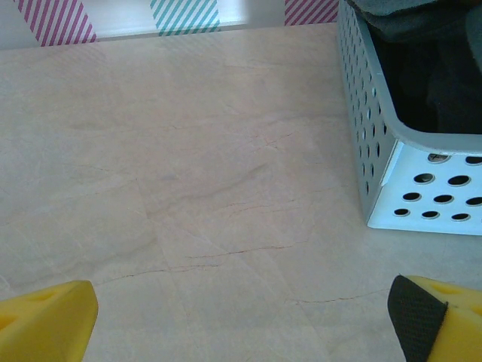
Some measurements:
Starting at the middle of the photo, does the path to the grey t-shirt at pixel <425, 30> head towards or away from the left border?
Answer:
away from
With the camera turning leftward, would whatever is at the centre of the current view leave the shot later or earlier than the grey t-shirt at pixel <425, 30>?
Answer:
later
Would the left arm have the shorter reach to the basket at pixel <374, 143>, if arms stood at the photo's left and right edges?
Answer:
no
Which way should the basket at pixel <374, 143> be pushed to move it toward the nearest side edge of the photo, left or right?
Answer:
right
